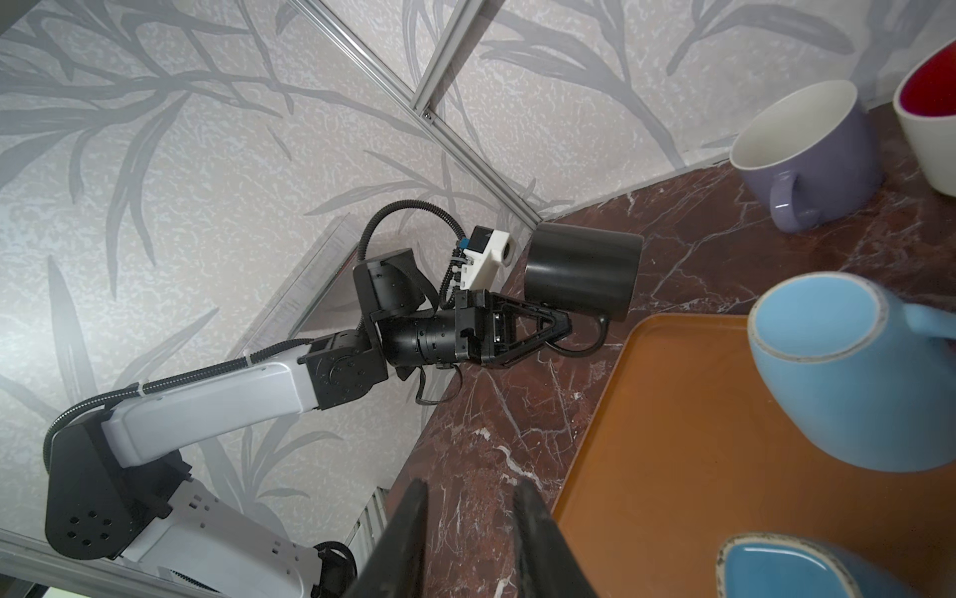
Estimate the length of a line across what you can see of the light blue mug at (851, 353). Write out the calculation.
True span ≈ 11.7 cm
Edges: (851, 274), (851, 464)
Span in pixels = 464 - 274 = 190 px
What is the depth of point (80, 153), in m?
0.573
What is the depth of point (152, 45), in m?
0.610
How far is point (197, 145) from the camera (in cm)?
63.7
